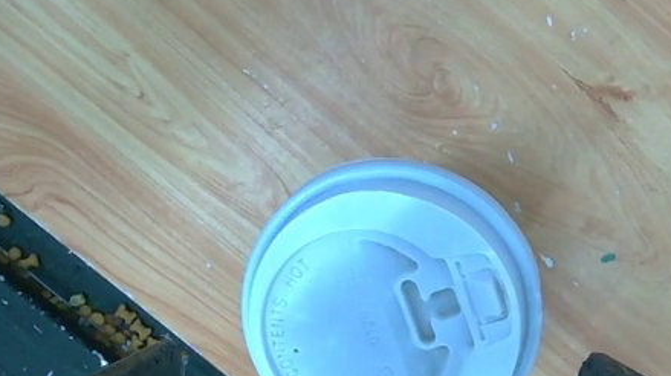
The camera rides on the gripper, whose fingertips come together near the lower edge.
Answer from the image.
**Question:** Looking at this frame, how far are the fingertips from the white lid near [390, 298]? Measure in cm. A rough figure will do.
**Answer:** 4 cm

